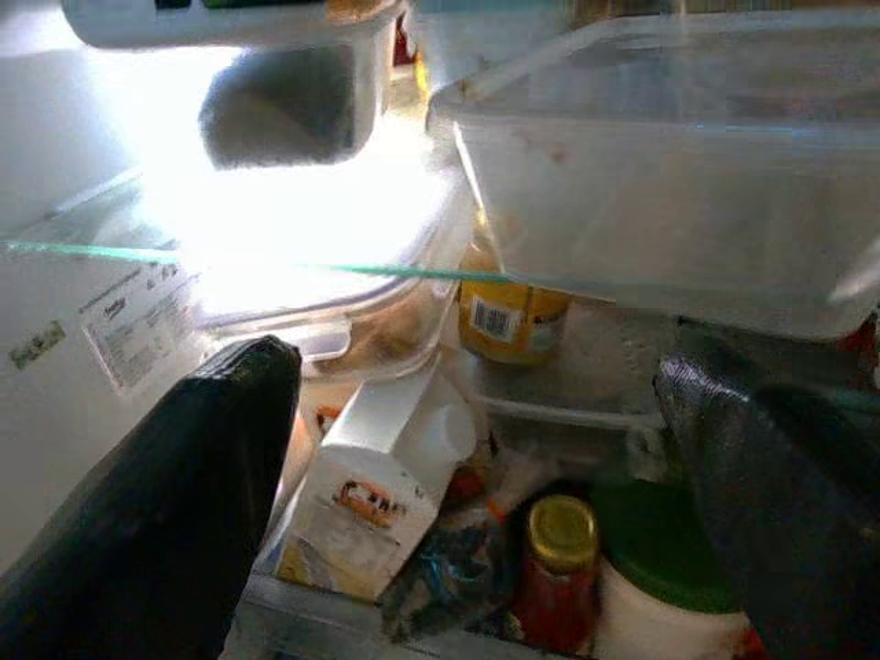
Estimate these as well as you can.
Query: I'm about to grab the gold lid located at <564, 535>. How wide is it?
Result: Just about 1.3 inches.
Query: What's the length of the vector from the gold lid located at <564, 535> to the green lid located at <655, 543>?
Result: Around 1.8 inches.
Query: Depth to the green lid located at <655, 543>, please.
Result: Estimated at 10.8 inches.
